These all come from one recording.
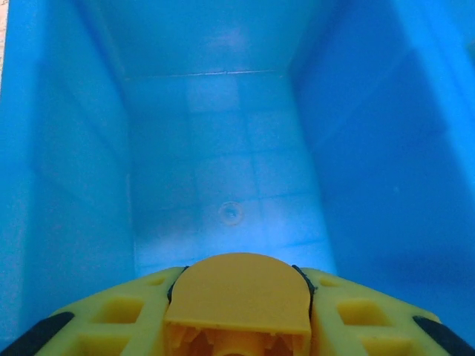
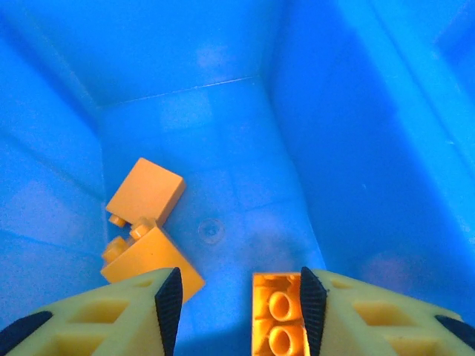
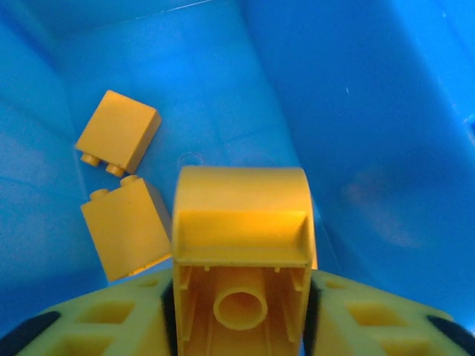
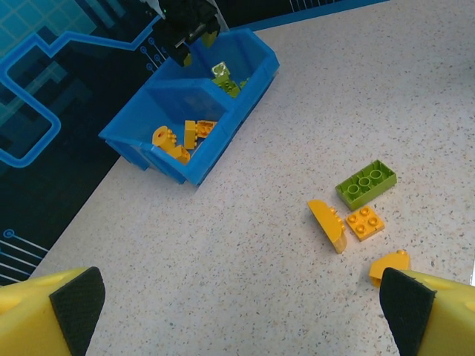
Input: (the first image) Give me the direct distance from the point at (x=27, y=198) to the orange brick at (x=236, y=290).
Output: approx 61 millimetres
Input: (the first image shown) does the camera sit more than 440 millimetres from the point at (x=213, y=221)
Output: No
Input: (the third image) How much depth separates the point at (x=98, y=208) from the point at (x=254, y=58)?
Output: Depth difference is 52 millimetres.
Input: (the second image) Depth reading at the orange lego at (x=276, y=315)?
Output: It's roughly 136 millimetres from the lens.
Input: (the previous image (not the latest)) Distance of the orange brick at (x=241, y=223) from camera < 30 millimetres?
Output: No
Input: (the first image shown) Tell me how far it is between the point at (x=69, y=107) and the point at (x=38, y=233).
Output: roughly 54 millimetres
